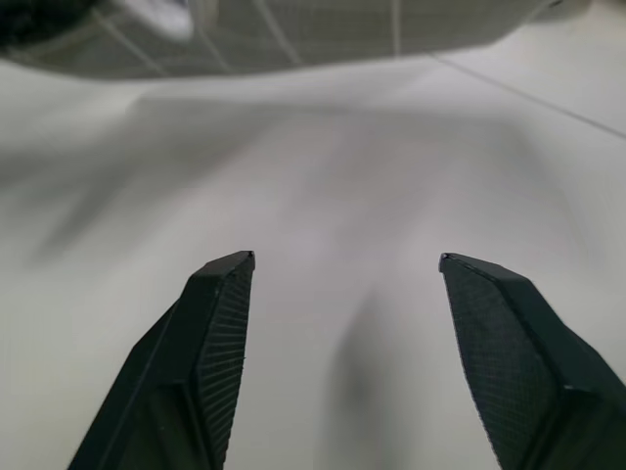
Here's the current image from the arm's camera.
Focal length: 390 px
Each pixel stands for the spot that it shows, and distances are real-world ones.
Question: how far between the spot at column 360, row 398 and the spot at column 86, row 206
Answer: Approximately 15.3cm.

Question: So how far away from us is the spot at column 360, row 398 in this picture?
Answer: Approximately 12.2cm.

Question: How far into the scene is the spot at column 170, row 349, counting from the camera?
Answer: Approximately 6.2cm.

Question: Is the spot at column 358, row 282 more than 37cm from where the picture was taken? Reply YES or NO.
Answer: NO.

Question: Which is closer to where the photo was taken from, the spot at column 239, row 158 or the spot at column 266, row 17?
Answer: The spot at column 266, row 17.

Question: Length of the straight line joining the spot at column 391, row 438 and the spot at column 239, row 158?
Answer: Approximately 14.8cm.

